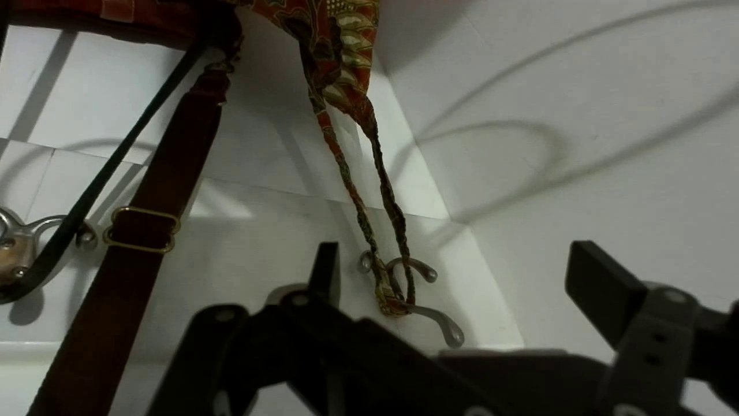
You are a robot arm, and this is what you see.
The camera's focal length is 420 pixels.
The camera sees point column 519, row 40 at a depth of 41.2 centimetres.
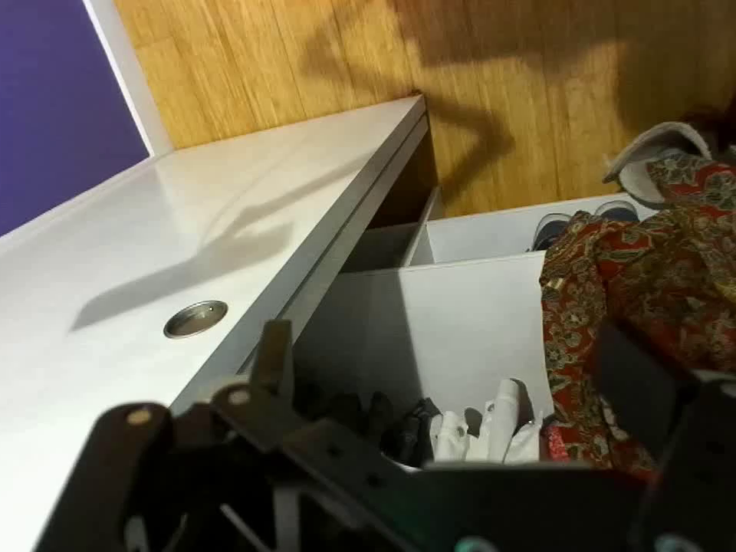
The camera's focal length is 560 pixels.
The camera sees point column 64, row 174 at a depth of 121.2 centimetres.
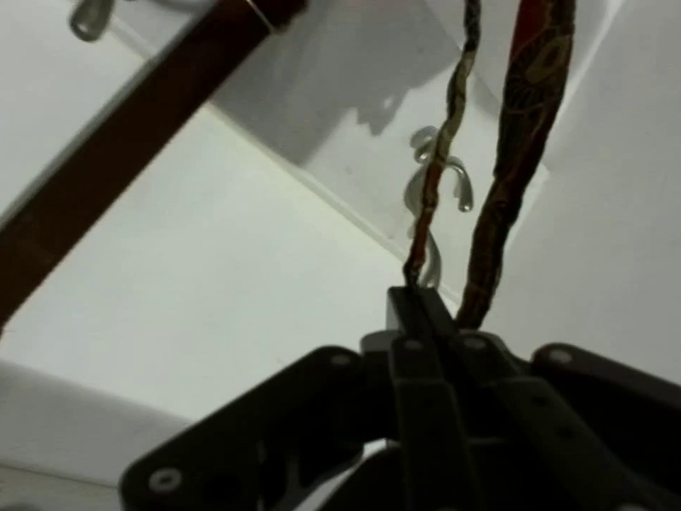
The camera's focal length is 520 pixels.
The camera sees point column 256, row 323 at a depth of 33.6 centimetres.
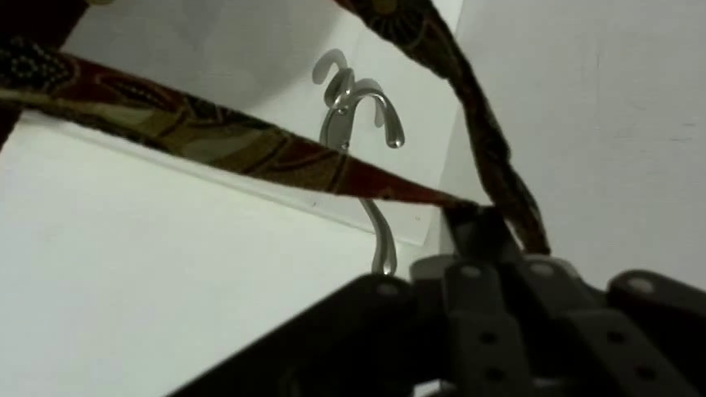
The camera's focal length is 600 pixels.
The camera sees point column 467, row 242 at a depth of 14.4 centimetres.
